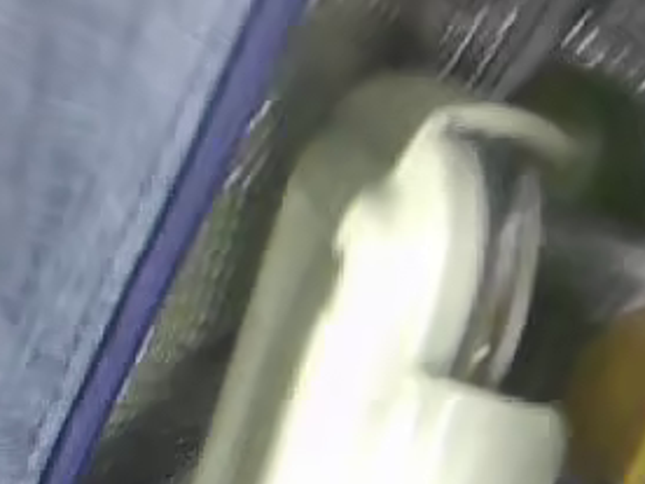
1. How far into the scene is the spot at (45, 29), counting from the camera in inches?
6
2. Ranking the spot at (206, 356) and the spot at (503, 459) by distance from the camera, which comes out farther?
spot at (206, 356)
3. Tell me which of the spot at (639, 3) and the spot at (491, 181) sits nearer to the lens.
spot at (491, 181)
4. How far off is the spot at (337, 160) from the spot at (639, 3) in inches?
5
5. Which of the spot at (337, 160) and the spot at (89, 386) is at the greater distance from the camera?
spot at (337, 160)
